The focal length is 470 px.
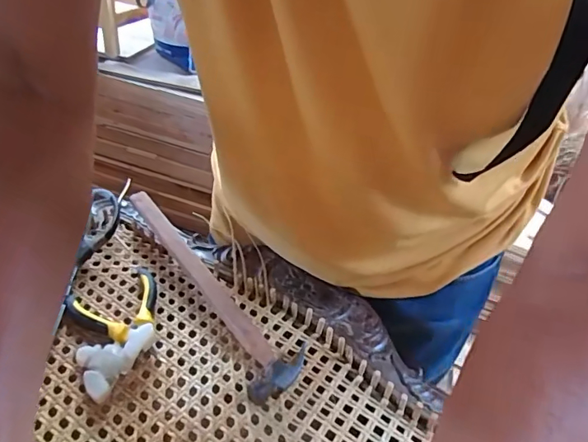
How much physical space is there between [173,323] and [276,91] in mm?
258

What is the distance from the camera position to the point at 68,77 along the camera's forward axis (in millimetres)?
277

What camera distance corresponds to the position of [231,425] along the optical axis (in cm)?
37.0

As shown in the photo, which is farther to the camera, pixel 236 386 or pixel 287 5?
pixel 236 386

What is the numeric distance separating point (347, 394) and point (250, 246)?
0.191 m

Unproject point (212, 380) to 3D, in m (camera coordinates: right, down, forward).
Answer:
(-0.069, 0.134, 0.396)

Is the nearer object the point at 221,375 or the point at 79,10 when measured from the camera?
the point at 79,10

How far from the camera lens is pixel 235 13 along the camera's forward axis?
23.1 cm

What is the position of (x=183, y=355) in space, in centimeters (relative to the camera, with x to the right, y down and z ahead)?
(-9.7, 11.8, 41.1)

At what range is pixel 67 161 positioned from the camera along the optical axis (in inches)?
11.09

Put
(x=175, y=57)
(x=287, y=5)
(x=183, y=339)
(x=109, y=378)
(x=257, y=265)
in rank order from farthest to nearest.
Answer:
(x=175, y=57) > (x=257, y=265) > (x=183, y=339) > (x=109, y=378) > (x=287, y=5)

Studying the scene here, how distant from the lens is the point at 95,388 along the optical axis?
1.177 ft

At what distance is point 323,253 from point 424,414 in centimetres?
15.3

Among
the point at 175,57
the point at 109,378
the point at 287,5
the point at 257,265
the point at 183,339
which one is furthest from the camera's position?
the point at 175,57

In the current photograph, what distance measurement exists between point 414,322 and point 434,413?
13.5 centimetres

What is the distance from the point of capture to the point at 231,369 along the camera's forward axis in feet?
1.336

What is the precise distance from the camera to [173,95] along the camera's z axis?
4.452 ft

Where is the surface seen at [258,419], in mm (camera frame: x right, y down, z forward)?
(-29, 156, 377)

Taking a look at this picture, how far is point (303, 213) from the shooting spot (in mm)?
366

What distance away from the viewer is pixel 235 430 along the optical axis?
366 mm

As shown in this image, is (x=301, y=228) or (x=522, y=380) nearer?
(x=522, y=380)

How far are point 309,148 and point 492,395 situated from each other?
0.170 metres

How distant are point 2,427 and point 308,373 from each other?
0.834ft
